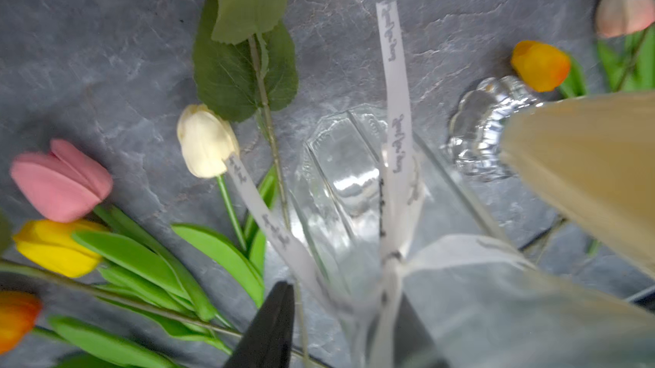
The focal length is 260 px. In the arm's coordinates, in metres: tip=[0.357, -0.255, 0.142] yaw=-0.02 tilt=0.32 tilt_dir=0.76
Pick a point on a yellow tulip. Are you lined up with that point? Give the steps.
Yellow tulip: at (44, 242)
Spot straight below the gripper: (295, 177)
Offset right in the image: about -0.153 m
Offset up in the image: about -0.016 m
Image right, in the arm's axes = (cos(yaw), sin(yaw)) = (cos(-0.02), sin(-0.02)) = (1.000, -0.020)
Image up, in the arm's axes = (-sin(yaw), cos(yaw)) = (0.020, 1.000)
Move = offset right * image right + offset up * image up = -0.153 * (1.000, -0.020) + (-0.016) * (0.020, 1.000) = (-0.153, -0.013) m
New position = tip + move = (0.357, -0.255) + (-0.153, -0.013) = (0.204, -0.268) m
Length of the move = sqrt((-0.153)^2 + (-0.013)^2) = 0.154 m
Lined up (within 0.02 m)? 0.154 >= 0.02, so no
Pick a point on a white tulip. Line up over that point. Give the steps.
White tulip: at (205, 134)
Spot straight below the gripper: (295, 177)
Offset right in the image: about -0.057 m
Offset up in the image: about 0.042 m
Image right, in the arm's axes = (cos(yaw), sin(yaw)) = (cos(-0.02), sin(-0.02)) = (1.000, -0.020)
Image up, in the arm's axes = (-sin(yaw), cos(yaw)) = (0.020, 1.000)
Move = offset right * image right + offset up * image up = -0.057 * (1.000, -0.020) + 0.042 * (0.020, 1.000) = (-0.056, 0.043) m
New position = tip + move = (0.357, -0.255) + (-0.056, 0.043) = (0.301, -0.212) m
Length of the move = sqrt((-0.056)^2 + 0.043^2) = 0.071 m
Lined up before the move (within 0.02 m)? 0.071 >= 0.02, so no
